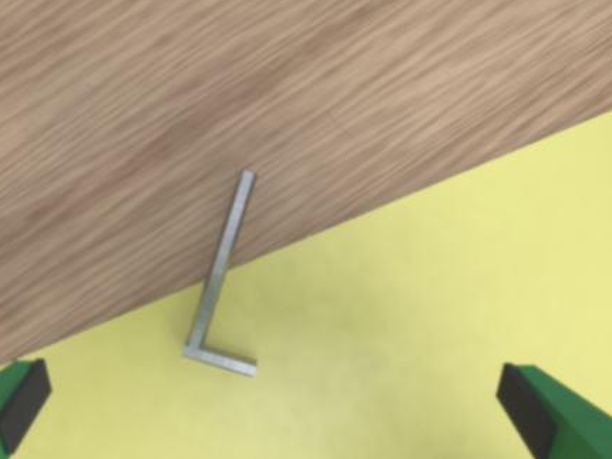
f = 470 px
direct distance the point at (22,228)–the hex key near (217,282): 59 millimetres
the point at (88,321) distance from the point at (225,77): 82 millimetres
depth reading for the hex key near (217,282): 133 millimetres
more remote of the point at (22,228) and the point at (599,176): the point at (599,176)
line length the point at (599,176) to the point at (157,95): 135 millimetres
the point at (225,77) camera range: 138 millimetres
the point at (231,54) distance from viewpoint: 138 millimetres
